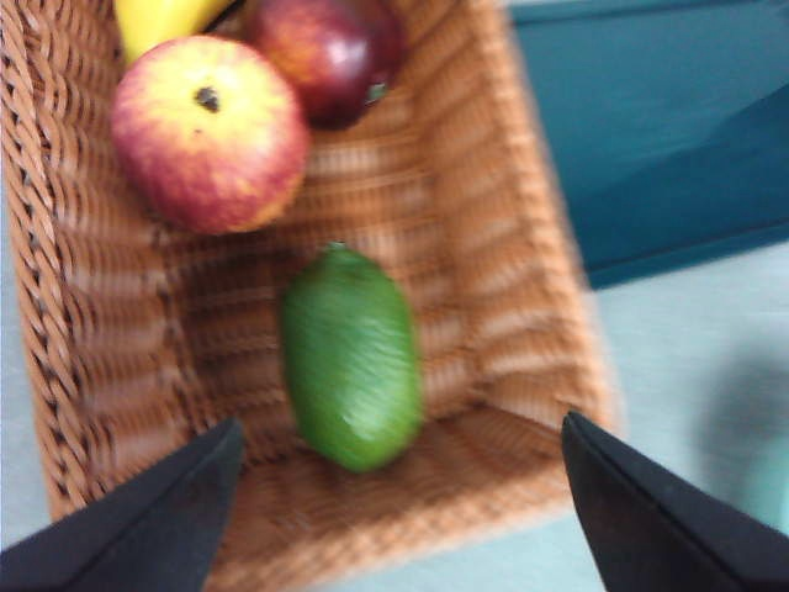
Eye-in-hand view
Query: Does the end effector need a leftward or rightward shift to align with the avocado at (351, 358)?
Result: left
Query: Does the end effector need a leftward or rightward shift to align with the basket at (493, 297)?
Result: right
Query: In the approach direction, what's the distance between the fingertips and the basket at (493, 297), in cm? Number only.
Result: 13
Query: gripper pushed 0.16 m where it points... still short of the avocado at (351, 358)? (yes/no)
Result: no
